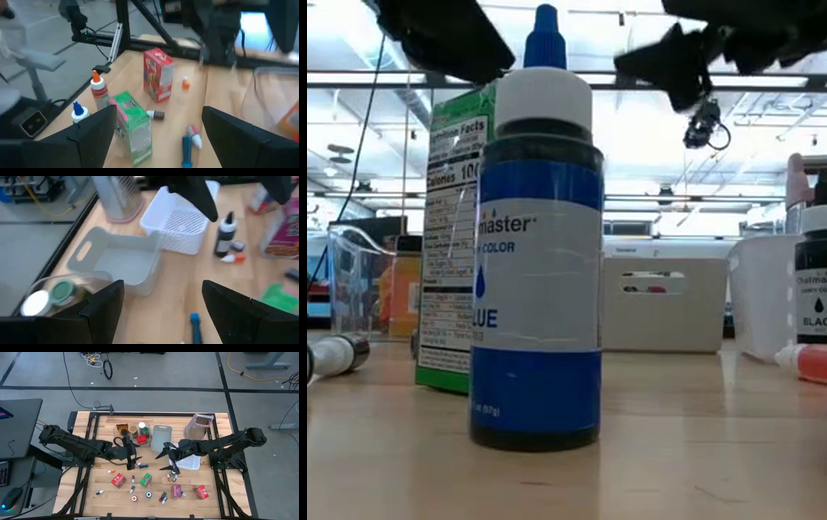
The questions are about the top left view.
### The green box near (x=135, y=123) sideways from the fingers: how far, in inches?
Left 1.1 inches

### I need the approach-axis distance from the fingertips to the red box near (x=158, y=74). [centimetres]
Approx. 23.3 centimetres

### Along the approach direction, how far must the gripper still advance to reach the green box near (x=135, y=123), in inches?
Approx. 3.1 inches

